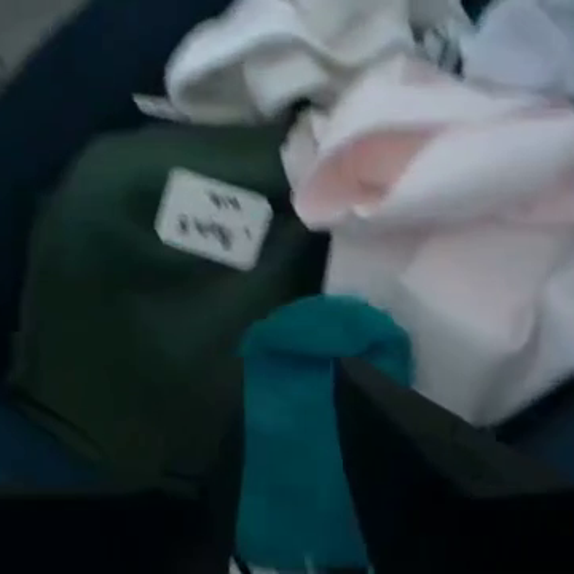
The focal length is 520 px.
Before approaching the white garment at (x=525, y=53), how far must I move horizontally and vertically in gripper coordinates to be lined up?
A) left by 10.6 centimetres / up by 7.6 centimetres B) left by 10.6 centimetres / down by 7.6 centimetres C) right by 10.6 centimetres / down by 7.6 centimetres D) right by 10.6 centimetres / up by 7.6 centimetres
D) right by 10.6 centimetres / up by 7.6 centimetres
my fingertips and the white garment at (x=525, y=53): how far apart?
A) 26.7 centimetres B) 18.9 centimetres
B) 18.9 centimetres
